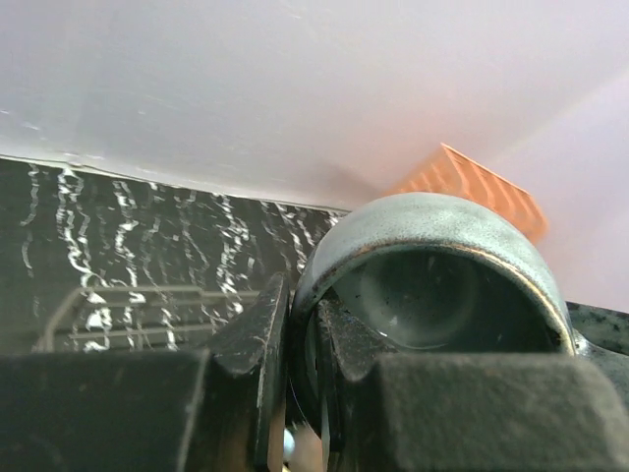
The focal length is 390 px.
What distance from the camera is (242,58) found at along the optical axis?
459 mm

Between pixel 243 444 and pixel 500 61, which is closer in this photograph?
pixel 243 444

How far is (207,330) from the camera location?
47.4 cm

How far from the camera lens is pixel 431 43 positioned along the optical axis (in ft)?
1.783

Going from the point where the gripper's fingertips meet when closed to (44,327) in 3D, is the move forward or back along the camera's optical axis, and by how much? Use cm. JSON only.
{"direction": "forward", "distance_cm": 21.6}

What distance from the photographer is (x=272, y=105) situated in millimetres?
536

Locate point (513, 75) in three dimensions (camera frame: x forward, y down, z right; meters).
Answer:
(0.657, -0.282, 0.356)

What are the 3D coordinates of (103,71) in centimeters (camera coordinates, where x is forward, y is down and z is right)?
(41.1, -18.1, -22.0)

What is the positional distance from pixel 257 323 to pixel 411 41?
0.545 metres

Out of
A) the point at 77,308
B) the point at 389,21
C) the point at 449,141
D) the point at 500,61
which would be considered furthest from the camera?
the point at 449,141

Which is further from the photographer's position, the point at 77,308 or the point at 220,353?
the point at 77,308

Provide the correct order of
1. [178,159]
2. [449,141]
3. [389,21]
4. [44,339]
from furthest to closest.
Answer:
[449,141]
[178,159]
[389,21]
[44,339]

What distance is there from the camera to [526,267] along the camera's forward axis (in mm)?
99

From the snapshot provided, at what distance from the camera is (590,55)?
653 millimetres

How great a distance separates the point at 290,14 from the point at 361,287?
15.56 inches

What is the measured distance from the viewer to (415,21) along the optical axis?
19.77 inches

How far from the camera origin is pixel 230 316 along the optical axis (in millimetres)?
506

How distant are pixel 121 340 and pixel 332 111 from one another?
424 mm

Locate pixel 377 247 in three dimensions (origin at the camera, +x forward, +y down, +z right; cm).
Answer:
(10.5, 0.2, 1.9)

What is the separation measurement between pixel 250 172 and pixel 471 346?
1.737ft

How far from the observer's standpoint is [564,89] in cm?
72.0

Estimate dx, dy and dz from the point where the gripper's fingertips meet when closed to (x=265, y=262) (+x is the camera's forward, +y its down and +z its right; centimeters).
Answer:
(45.2, 1.8, -6.3)

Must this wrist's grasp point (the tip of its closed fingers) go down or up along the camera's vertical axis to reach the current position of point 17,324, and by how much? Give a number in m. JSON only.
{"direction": "down", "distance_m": 0.061}

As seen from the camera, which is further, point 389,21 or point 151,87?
point 389,21

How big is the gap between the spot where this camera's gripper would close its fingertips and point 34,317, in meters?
0.342

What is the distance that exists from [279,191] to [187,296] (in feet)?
0.952

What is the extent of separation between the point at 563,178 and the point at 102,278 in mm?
824
